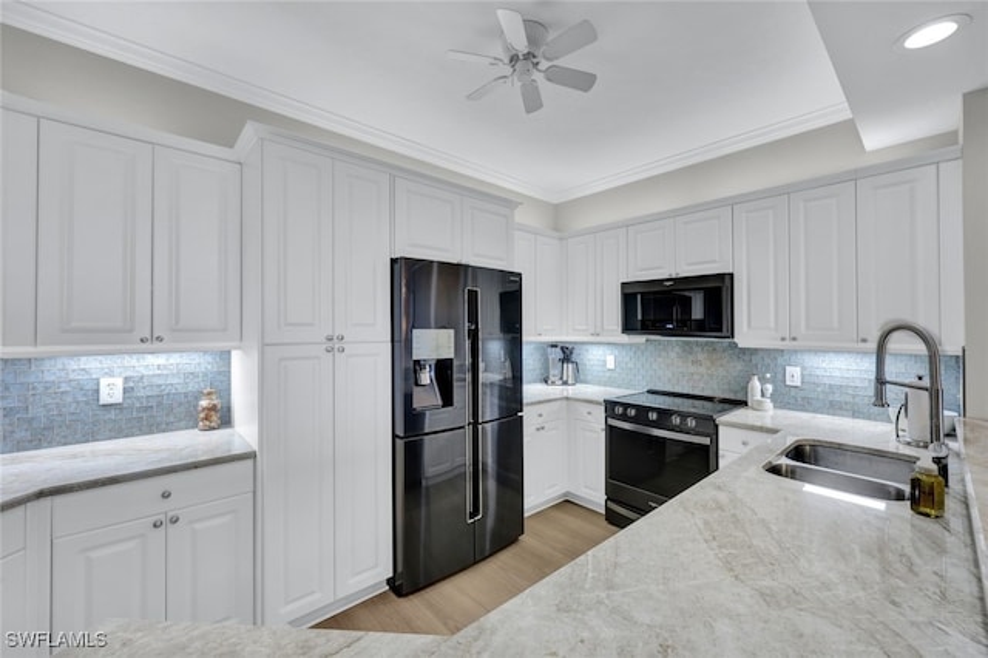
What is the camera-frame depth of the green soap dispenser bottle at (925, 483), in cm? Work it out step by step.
Edges: (931, 457), (929, 518)
Real span across the view ≈ 17.2 cm
Apparent span = sqrt((931 - 929)^2 + (518 - 457)^2) = 61 px
Focal length ≈ 430 px
Distance from the camera = focal length * real span / apparent span = 430 * 17.2 / 61 = 121.2 cm
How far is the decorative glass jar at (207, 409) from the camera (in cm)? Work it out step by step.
Edges: (209, 388), (209, 430)
Real span across the view ≈ 23.0 cm
Apparent span = 430 - 388 = 42 px
Distance from the camera = focal length * real span / apparent span = 430 * 23.0 / 42 = 235.5 cm
